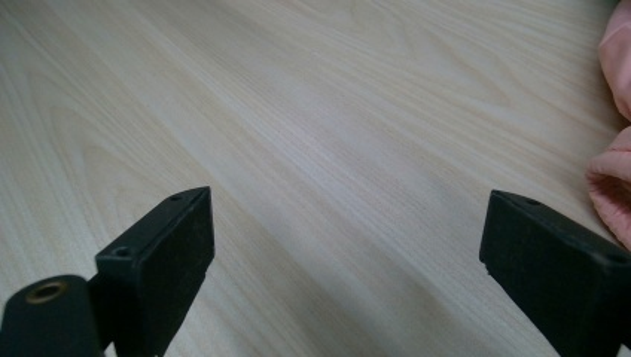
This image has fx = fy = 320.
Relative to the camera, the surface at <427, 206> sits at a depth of 14 cm.
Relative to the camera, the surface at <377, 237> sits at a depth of 14 cm.
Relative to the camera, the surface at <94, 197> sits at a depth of 16 cm.
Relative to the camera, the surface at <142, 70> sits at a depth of 20 cm.
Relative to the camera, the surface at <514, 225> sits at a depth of 8 cm.
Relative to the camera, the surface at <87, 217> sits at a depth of 15 cm.
